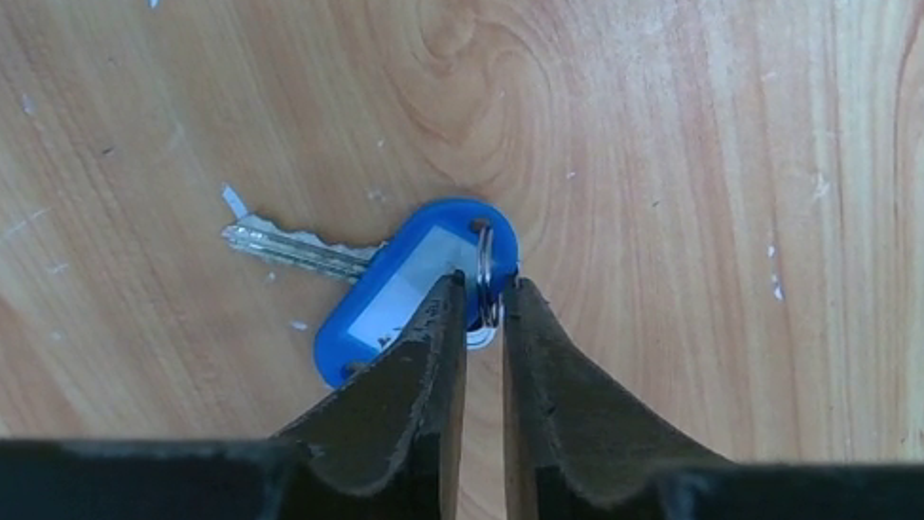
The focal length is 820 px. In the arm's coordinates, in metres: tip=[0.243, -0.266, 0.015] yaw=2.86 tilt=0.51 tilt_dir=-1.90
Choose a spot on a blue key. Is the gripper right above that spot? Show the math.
Blue key: at (429, 249)
Spot straight below the gripper: (484, 275)
Gap right in the image ≈ -0.010 m
Gap up in the image ≈ 0.008 m
Image right, in the arm's axes = (cos(yaw), sin(yaw)) = (cos(2.86), sin(2.86)) = (-0.961, 0.278)
Image up, in the arm's axes = (-sin(yaw), cos(yaw)) = (-0.278, -0.961)
Move = gap right * image right + gap up * image up = -0.010 * (-0.961, 0.278) + 0.008 * (-0.278, -0.961) = (0.007, -0.010) m
Goal = tip + move = (0.243, -0.266) + (0.007, -0.010) = (0.250, -0.276) m
Length of the move = sqrt(0.007^2 + (-0.010)^2) = 0.012 m
Lined up (within 0.02 m)? 0.012 < 0.02, so yes
